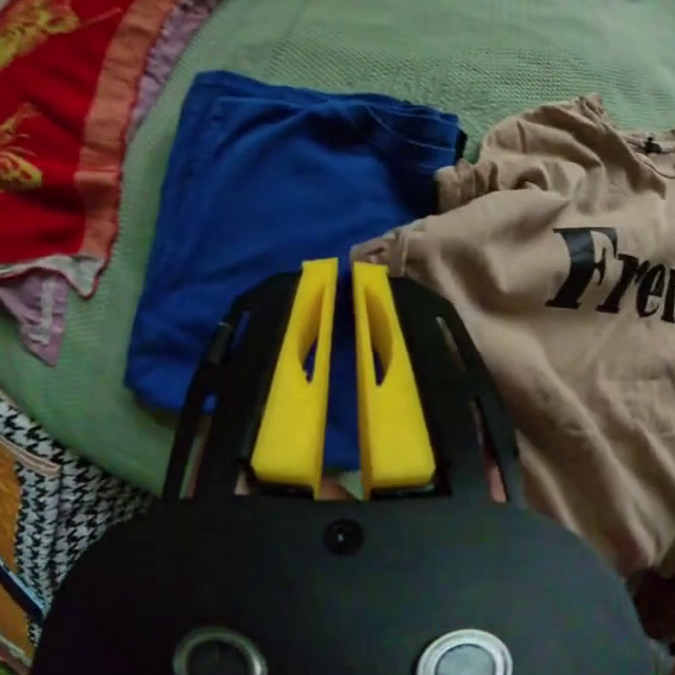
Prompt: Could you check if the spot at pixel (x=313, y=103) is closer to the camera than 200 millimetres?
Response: nope

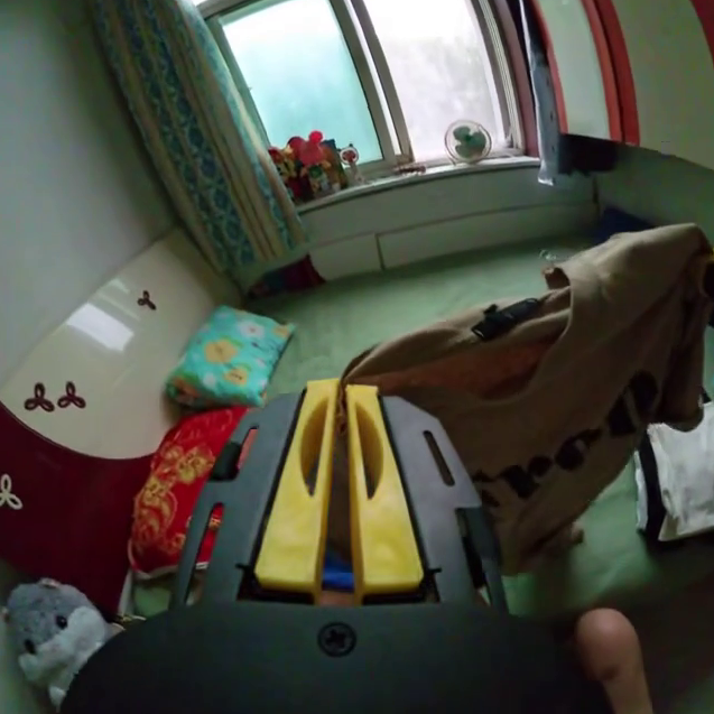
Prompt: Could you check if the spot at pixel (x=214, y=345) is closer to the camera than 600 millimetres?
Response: nope

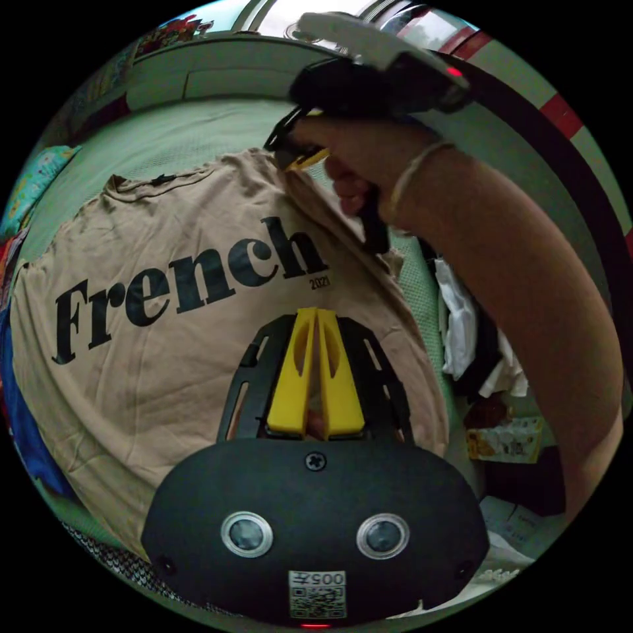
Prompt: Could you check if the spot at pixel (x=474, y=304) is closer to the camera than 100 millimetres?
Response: nope

